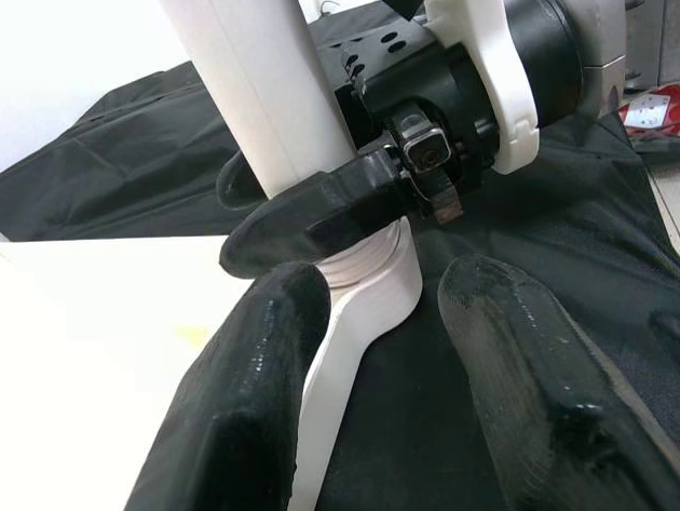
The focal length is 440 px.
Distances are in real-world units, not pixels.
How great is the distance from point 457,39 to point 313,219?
0.219ft

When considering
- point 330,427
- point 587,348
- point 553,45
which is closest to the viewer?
point 587,348

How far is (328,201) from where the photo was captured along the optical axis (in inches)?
5.02

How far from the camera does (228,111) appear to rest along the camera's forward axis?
14.3 centimetres

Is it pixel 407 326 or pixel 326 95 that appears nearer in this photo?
pixel 326 95

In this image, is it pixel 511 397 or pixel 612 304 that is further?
pixel 612 304

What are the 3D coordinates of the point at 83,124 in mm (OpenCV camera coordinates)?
(-336, -171, 572)

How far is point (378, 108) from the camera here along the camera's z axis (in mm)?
133

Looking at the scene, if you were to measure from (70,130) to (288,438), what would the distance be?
64.1cm

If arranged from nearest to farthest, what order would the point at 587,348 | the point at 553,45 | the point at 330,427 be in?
1. the point at 587,348
2. the point at 553,45
3. the point at 330,427

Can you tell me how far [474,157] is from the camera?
0.137 m

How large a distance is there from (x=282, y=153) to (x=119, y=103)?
585mm

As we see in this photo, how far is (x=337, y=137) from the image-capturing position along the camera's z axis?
5.73 inches

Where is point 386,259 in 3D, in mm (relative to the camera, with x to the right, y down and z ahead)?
(20, 2, 187)

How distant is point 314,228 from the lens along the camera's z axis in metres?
0.129

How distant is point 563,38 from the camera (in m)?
0.124

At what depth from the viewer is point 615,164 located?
0.227m

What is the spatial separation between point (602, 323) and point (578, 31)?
11.4 centimetres

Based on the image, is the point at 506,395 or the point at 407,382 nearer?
the point at 506,395

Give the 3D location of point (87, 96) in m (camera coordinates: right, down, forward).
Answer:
(-0.355, -0.224, 0.614)

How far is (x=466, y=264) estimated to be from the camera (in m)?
0.088

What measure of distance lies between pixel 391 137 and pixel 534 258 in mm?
107

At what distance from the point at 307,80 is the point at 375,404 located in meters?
0.131
